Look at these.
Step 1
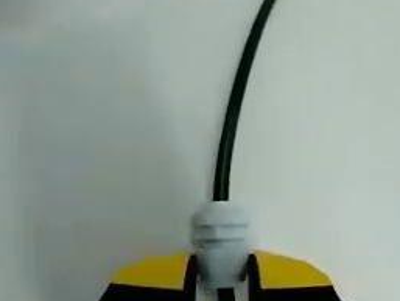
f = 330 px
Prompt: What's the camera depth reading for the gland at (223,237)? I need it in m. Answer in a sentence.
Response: Along the camera's viewing axis, the gland at (223,237) is 0.115 meters out.

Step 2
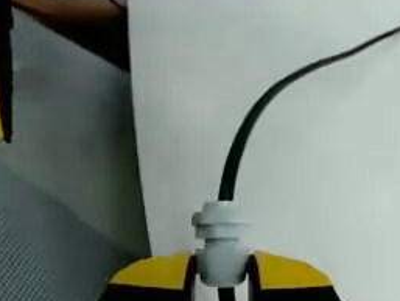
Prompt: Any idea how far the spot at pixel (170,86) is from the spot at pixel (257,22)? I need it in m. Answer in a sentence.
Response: The distance of the spot at pixel (170,86) from the spot at pixel (257,22) is about 0.121 meters.

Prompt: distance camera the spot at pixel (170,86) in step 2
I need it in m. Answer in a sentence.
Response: Looking through the camera, the spot at pixel (170,86) in step 2 is about 0.337 meters away.

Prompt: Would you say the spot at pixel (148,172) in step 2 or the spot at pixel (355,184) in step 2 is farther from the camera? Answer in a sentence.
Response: Given the spot at pixel (148,172) in step 2 and the spot at pixel (355,184) in step 2, the farther one from the lens is the spot at pixel (148,172) in step 2.

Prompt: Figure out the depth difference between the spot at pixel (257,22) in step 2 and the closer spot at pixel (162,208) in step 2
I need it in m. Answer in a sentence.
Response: Taking the spot at pixel (162,208) in step 2 as the reference, the spot at pixel (257,22) in step 2 is farther away by 0.049 meters.

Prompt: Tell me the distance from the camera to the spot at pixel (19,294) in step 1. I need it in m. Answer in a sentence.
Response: The spot at pixel (19,294) in step 1 is at a depth of 0.152 meters.

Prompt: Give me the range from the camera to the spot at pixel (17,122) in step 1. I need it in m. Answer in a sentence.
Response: Seen from the camera, the spot at pixel (17,122) in step 1 lies at a depth of 0.184 meters.

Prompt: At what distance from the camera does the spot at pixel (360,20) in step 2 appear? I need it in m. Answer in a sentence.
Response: The camera is separated from the spot at pixel (360,20) in step 2 by 0.314 meters.

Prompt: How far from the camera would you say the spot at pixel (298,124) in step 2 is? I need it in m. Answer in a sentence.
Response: Relative to the camera, the spot at pixel (298,124) in step 2 sits at a depth of 0.292 meters.

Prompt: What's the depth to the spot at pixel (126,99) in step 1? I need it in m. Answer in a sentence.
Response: The photo places the spot at pixel (126,99) in step 1 at a depth of 0.173 meters.

